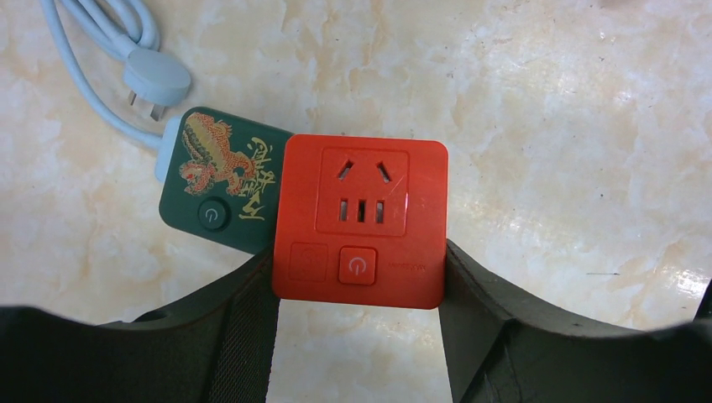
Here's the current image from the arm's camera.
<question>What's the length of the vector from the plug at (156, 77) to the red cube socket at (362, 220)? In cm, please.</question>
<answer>17.6</answer>
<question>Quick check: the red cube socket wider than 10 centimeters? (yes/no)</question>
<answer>No.</answer>
